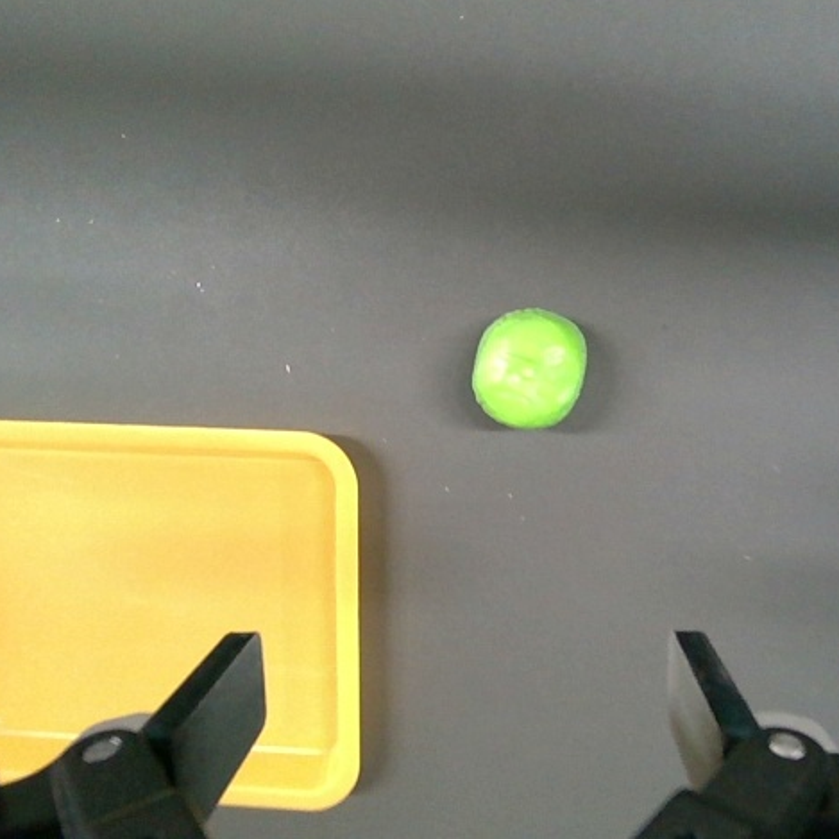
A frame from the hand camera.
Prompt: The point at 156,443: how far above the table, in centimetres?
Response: Roughly 2.0 centimetres.

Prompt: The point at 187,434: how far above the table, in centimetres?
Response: Roughly 2.1 centimetres.

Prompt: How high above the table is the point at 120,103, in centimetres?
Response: Roughly 0.0 centimetres.

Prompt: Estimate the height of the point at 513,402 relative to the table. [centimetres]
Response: Roughly 6.8 centimetres.

